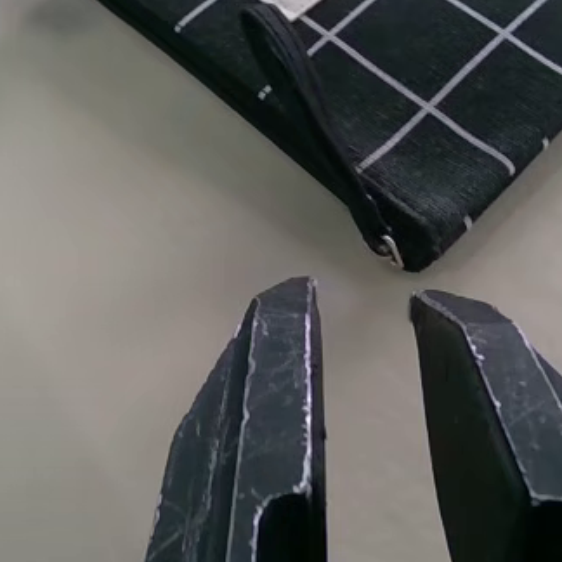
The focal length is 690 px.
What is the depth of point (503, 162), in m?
0.196
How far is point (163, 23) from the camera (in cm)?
25.1
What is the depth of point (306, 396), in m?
0.066
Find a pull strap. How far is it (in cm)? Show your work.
Position in the image: (280, 54)
Edges: (257, 6), (381, 256)
Apparent size = √((381 - 257)² + (256 - 6)²) = 279 px
True size ≈ 7.8 cm
Depth = focal length · true size / apparent size = 690 · 7.8 / 279 = 19.3 cm
